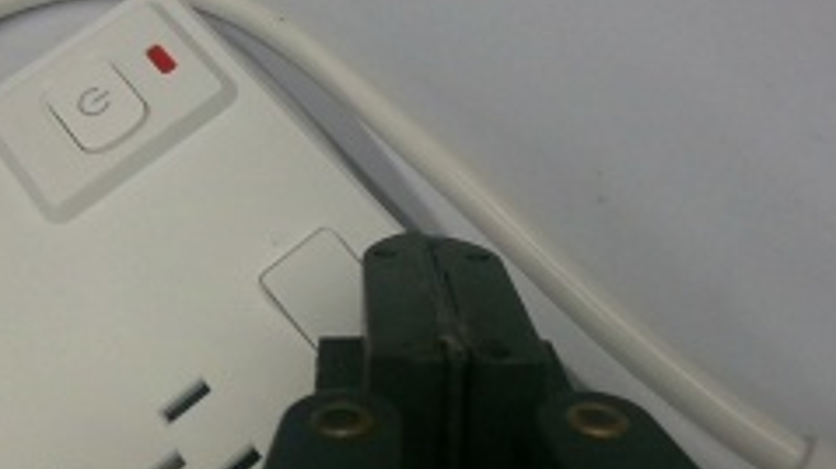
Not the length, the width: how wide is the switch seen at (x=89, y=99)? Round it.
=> About 0.01 m across.
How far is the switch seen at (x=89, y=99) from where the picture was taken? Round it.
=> Roughly 0.13 m.
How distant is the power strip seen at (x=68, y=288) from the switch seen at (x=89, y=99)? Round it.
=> Just about 0.03 m.
